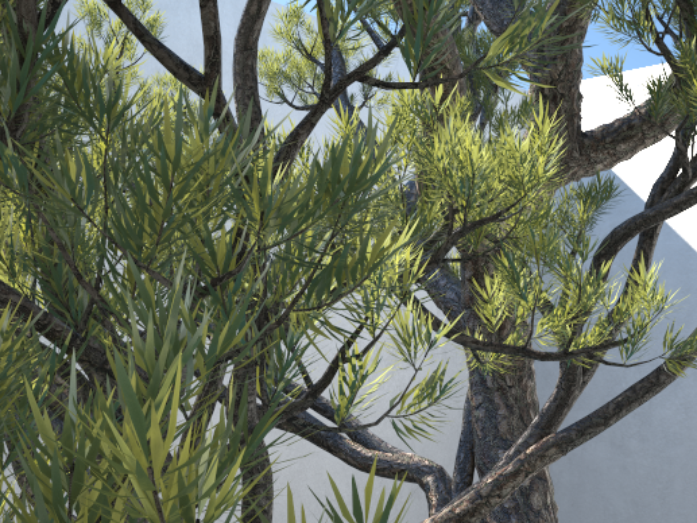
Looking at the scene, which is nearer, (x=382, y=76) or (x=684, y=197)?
(x=684, y=197)

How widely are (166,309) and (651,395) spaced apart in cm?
120

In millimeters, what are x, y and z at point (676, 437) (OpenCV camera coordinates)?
(1516, 807, 5418)

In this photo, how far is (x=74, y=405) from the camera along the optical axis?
0.27m

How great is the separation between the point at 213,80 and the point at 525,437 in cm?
106

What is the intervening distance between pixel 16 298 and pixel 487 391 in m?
1.62

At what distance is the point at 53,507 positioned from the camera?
0.26 meters

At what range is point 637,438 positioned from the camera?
558 centimetres

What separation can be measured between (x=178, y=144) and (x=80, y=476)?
0.15 m

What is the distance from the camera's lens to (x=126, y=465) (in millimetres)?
243

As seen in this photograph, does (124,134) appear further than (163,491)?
Yes

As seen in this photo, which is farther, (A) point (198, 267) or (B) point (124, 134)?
(B) point (124, 134)

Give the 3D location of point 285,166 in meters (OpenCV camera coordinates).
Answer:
(-0.03, -0.04, 0.58)

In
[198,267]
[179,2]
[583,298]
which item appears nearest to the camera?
[198,267]

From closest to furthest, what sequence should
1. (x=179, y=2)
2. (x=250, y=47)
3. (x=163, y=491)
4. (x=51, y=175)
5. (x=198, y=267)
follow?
(x=163, y=491) → (x=51, y=175) → (x=198, y=267) → (x=250, y=47) → (x=179, y=2)

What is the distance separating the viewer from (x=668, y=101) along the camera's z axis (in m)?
1.49

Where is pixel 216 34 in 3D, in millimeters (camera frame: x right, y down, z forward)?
(-56, -96, 531)

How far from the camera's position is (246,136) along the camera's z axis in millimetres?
510

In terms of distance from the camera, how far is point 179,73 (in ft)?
1.80

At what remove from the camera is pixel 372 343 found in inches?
23.6

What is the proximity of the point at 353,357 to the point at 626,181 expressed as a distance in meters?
5.45

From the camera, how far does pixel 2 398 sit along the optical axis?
13.2 inches

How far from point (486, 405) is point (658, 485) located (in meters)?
3.70
